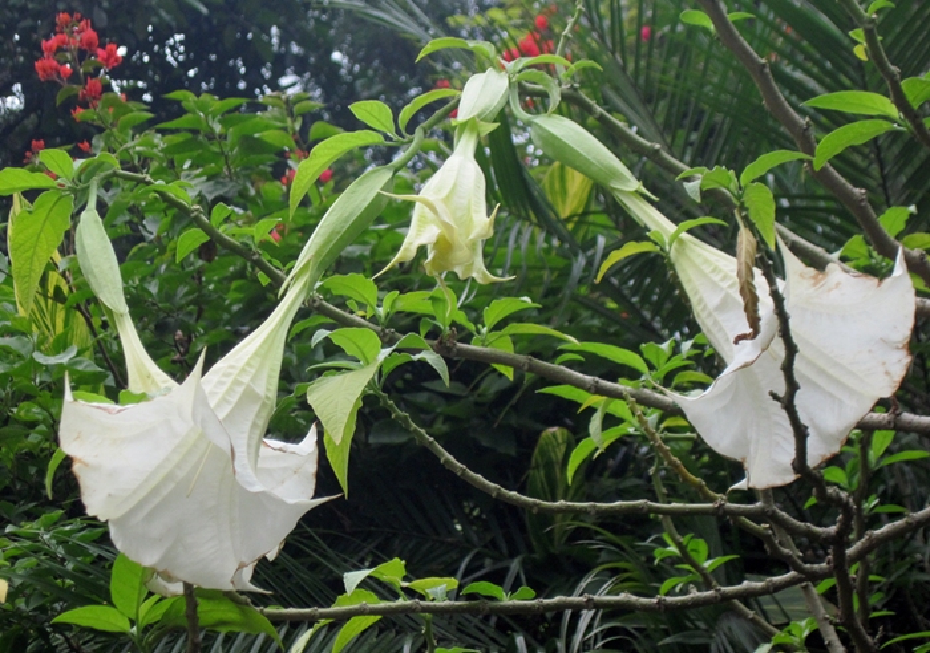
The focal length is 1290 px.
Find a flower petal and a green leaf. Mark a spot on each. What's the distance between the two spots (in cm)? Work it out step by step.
Flower petal: at (824, 370), depth ≈ 88.3 cm
Green leaf: at (36, 242), depth ≈ 90.5 cm
Offset across the image ≈ 55.5 cm
Depth offset = 90.5 − 88.3 = 2.2 cm
Total distance = √(offset across the image² + depth offset²) = √(55.5² + 2.2²) = 55.5 cm
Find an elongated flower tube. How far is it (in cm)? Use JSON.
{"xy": [195, 442], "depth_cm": 78.2}
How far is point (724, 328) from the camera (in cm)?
89.1
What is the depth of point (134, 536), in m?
0.76
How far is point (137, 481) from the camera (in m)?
0.76
